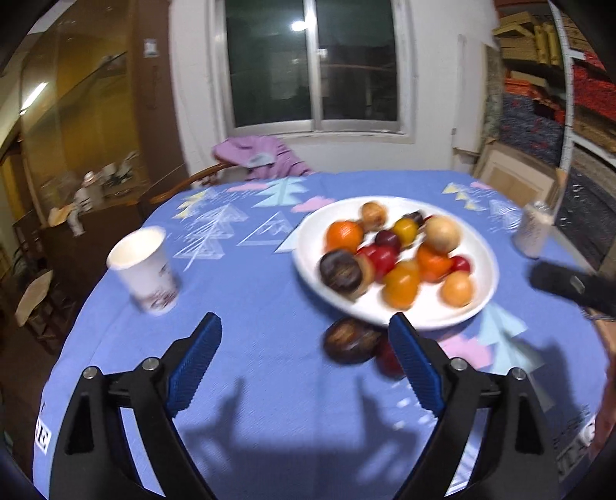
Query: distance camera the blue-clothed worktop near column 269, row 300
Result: 25.4 centimeters
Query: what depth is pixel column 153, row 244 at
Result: 23.9 centimeters
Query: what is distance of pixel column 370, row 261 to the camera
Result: 24.2 centimeters
